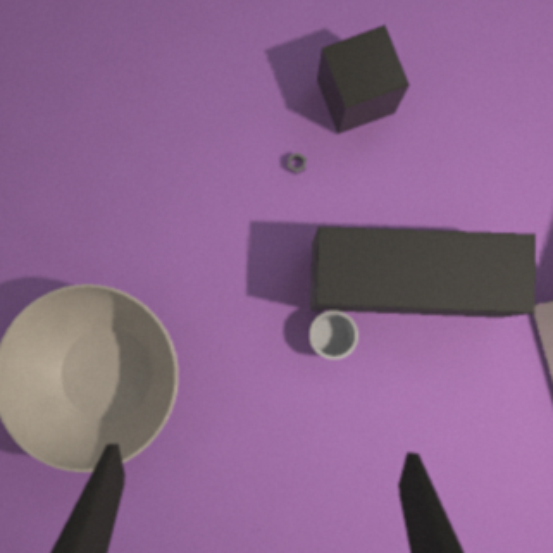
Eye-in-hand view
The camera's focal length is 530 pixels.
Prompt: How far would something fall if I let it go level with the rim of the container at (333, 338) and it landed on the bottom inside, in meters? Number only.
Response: 0.017

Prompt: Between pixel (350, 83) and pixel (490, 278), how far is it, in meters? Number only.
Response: 0.153

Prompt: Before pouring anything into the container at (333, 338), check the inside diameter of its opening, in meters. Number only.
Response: 0.028

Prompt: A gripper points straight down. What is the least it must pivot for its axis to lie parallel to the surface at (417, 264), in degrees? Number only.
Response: 90

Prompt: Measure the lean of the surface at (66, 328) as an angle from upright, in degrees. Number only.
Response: 41

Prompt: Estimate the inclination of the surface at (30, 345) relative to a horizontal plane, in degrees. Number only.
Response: 61

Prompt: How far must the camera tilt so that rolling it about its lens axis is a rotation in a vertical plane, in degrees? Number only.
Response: 82

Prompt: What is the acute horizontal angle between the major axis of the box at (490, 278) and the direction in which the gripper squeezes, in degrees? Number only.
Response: 1

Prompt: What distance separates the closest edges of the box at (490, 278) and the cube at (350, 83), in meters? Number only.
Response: 0.080

